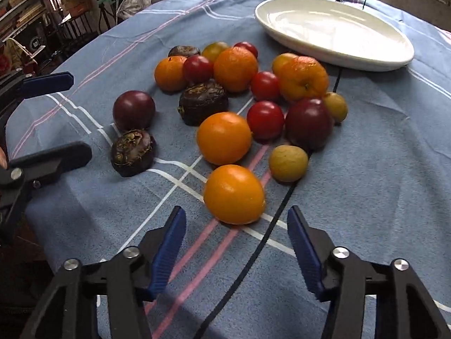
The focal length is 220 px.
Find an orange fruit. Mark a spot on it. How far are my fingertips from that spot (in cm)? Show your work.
Where the fingertips would meet: at (239, 215), depth ~ 12.9 cm
Orange fruit: at (225, 135), depth ~ 14.4 cm
Ahead = object depth - fingertip depth = 14.4 - 12.9 = 1.5 cm
Right of the fingertips ~ -0.9 cm
Down from the fingertips ~ -5.0 cm
Straight-line distance = sqrt(ahead**2 + right**2 + down**2) = sqrt(1.5**2 + (-0.9)**2 + (-5.0)**2) = 5.3 cm
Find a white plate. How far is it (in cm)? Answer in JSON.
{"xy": [340, 34], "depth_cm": 28.5}
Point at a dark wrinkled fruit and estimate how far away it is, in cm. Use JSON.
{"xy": [132, 152], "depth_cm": 15.5}
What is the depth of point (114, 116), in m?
0.172
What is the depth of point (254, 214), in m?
0.122
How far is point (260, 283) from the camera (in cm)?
10.9
